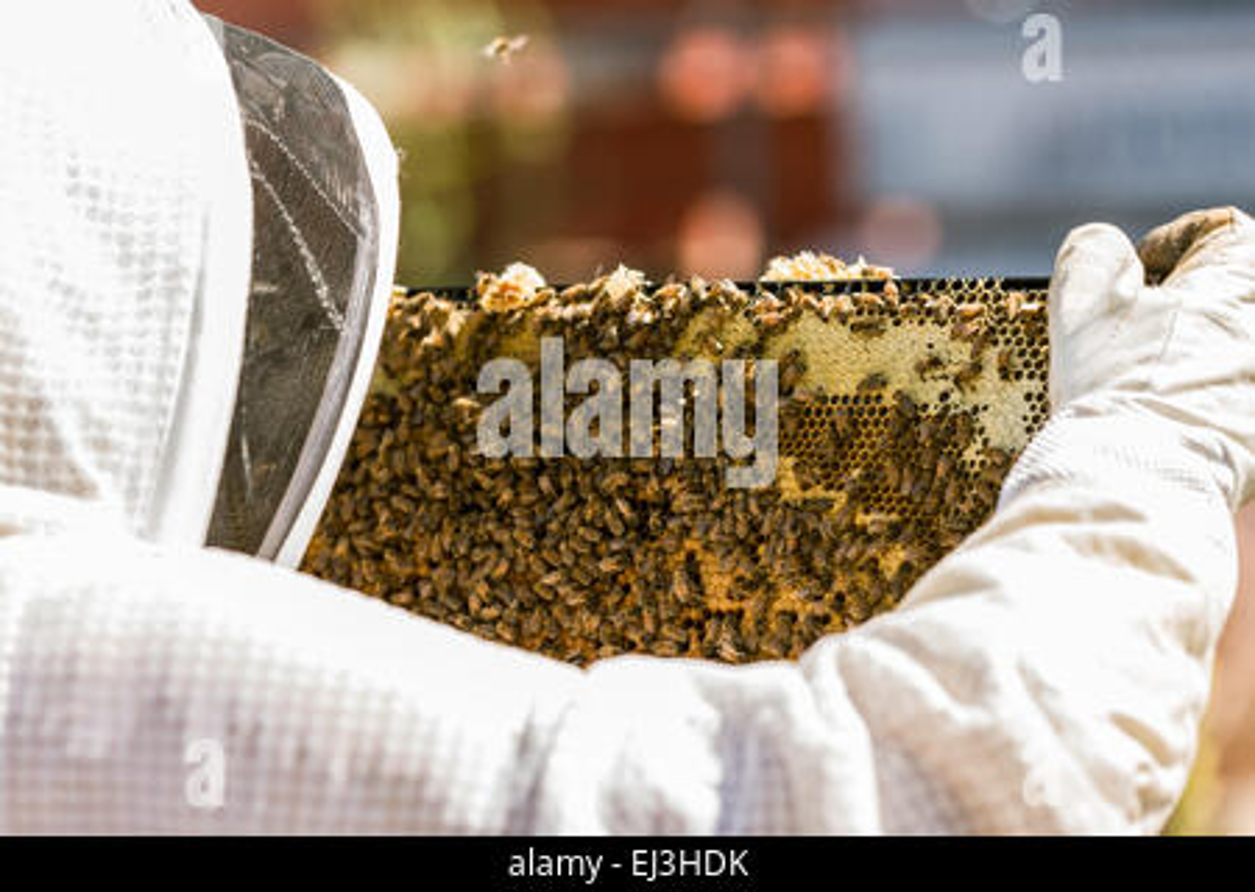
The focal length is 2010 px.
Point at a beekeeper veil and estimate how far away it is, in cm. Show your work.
Position in the image: (302, 291)
Opposite edges: (285, 558), (313, 62)
Apparent span = sqrt((313 - 285)^2 + (558 - 62)^2) = 497 px
Real span: about 23.0 cm
Distance = focal length * real span / apparent span = 2010 * 23.0 / 497 = 93.0 cm
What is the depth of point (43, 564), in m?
0.743
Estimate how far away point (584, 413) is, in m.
1.060
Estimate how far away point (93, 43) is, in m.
0.825
